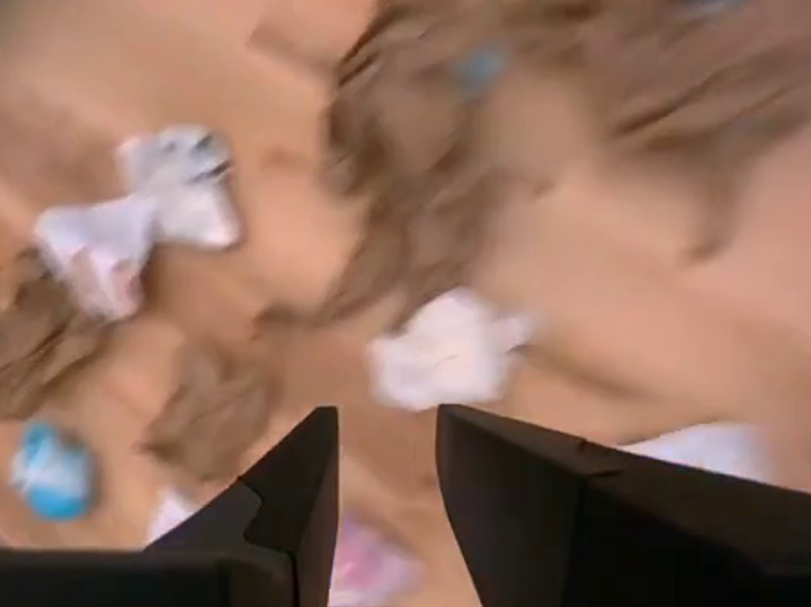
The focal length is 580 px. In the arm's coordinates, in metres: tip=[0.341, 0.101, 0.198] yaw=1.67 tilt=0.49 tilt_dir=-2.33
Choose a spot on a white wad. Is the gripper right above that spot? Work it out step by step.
White wad: pixel (452, 347)
Where the gripper would land: (479, 367)
Gap right in the picture ≈ -0.013 m
Gap up in the picture ≈ 0.010 m
Picture right, in the arm's axes = (cos(yaw), sin(yaw)) = (cos(1.67), sin(1.67)) = (-0.099, 0.995)
Picture up, in the arm's axes = (-sin(yaw), cos(yaw)) = (-0.995, -0.099)
Move = gap right × picture right + gap up × picture up = -0.013 × (-0.099, 0.995) + 0.010 × (-0.995, -0.099) = (-0.009, -0.014) m
Goal = tip + move = (0.341, 0.101) + (-0.009, -0.014) = (0.332, 0.087) m
Distance to move = √((-0.009)² + (-0.014)²) = 0.017 m
Lined up (within 0.02 m)? 0.017 < 0.02, so yes
